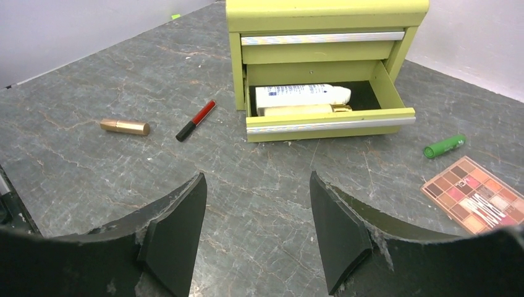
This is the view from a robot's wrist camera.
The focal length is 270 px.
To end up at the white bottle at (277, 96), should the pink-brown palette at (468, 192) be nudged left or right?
left

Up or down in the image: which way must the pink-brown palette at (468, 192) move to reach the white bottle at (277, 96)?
up

